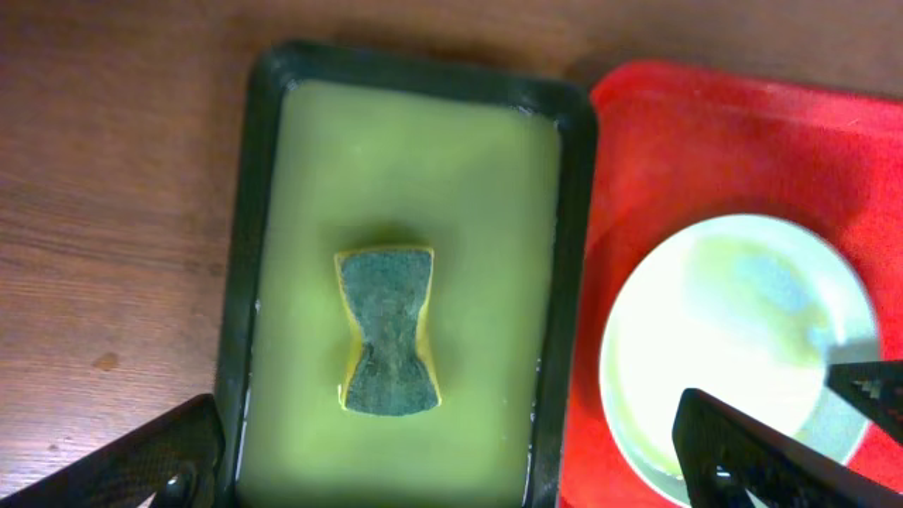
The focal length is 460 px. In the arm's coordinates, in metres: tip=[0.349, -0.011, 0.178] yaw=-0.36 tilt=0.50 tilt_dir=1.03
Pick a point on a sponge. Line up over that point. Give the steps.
Sponge: pixel (390, 387)
Going straight down, the gripper lands at: (421, 323)
Gap right in the image ≈ -0.017 m
Gap up in the image ≈ -0.034 m
Image right, in the arm's axes = (cos(yaw), sin(yaw)) = (cos(-0.36), sin(-0.36)) = (0.936, -0.352)
Image up, in the arm's axes = (-sin(yaw), cos(yaw)) = (0.352, 0.936)
Move = gap right × image right + gap up × image up = -0.017 × (0.936, -0.352) + (-0.034) × (0.352, 0.936) = (-0.028, -0.026) m
New position = tip + move = (0.349, -0.011) + (-0.028, -0.026) = (0.321, -0.037) m
Length of the move = √((-0.028)² + (-0.026)²) = 0.038 m
Lined up already (within 0.02 m)? 0.038 ≥ 0.02, so no
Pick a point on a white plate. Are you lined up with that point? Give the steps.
White plate: pixel (741, 311)
Going straight down, the gripper lands at: (421, 323)
Gap right in the image ≈ 0.213 m
Gap up in the image ≈ 0.005 m
Image right, in the arm's axes = (cos(yaw), sin(yaw)) = (cos(-0.36), sin(-0.36)) = (0.936, -0.352)
Image up, in the arm's axes = (-sin(yaw), cos(yaw)) = (0.352, 0.936)
Move = gap right × image right + gap up × image up = 0.213 × (0.936, -0.352) + 0.005 × (0.352, 0.936) = (0.201, -0.070) m
New position = tip + move = (0.349, -0.011) + (0.201, -0.070) = (0.550, -0.081) m
Length of the move = √(0.201² + (-0.070)²) = 0.213 m
Lined up (within 0.02 m)? 0.213 ≥ 0.02, so no
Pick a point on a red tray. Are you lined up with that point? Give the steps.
Red tray: pixel (723, 143)
Going straight down, the gripper lands at: (421, 323)
Gap right in the image ≈ 0.201 m
Gap up in the image ≈ 0.117 m
Image right, in the arm's axes = (cos(yaw), sin(yaw)) = (cos(-0.36), sin(-0.36)) = (0.936, -0.352)
Image up, in the arm's axes = (-sin(yaw), cos(yaw)) = (0.352, 0.936)
Move = gap right × image right + gap up × image up = 0.201 × (0.936, -0.352) + 0.117 × (0.352, 0.936) = (0.229, 0.039) m
New position = tip + move = (0.349, -0.011) + (0.229, 0.039) = (0.578, 0.028) m
Length of the move = √(0.229² + 0.039²) = 0.232 m
Lined up (within 0.02 m)? 0.232 ≥ 0.02, so no
